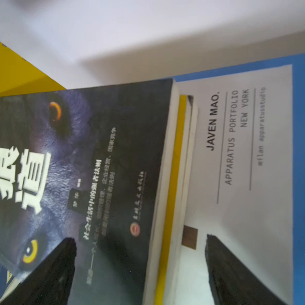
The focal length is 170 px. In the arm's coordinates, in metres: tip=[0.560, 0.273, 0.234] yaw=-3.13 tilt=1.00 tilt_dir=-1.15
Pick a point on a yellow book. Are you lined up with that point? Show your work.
Yellow book: pixel (172, 185)
Spot straight below the gripper: (135, 245)
Error right in the image: about 0.022 m
Error up in the image: about 0.030 m
Image right, in the arm's axes = (cos(yaw), sin(yaw)) = (cos(-3.13), sin(-3.13)) = (-1.000, -0.012)
Image up, in the arm's axes = (-sin(yaw), cos(yaw)) = (0.012, -1.000)
Move = error right * image right + error up * image up = 0.022 * (-1.000, -0.012) + 0.030 * (0.012, -1.000) = (-0.022, -0.030) m
Goal = tip + move = (0.560, 0.273) + (-0.022, -0.030) = (0.538, 0.243) m
Length of the move = sqrt((-0.022)^2 + (-0.030)^2) = 0.037 m
Lined up (within 0.02 m)? 0.037 >= 0.02, so no
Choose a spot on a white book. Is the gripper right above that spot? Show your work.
White book: pixel (239, 163)
Spot straight below the gripper: (135, 245)
Error right in the image: about 0.059 m
Error up in the image: about 0.044 m
Image right, in the arm's axes = (cos(yaw), sin(yaw)) = (cos(-3.13), sin(-3.13)) = (-1.000, -0.012)
Image up, in the arm's axes = (-sin(yaw), cos(yaw)) = (0.012, -1.000)
Move = error right * image right + error up * image up = 0.059 * (-1.000, -0.012) + 0.044 * (0.012, -1.000) = (-0.058, -0.045) m
Goal = tip + move = (0.560, 0.273) + (-0.058, -0.045) = (0.502, 0.228) m
Length of the move = sqrt((-0.058)^2 + (-0.045)^2) = 0.073 m
Lined up (within 0.02 m)? 0.073 >= 0.02, so no
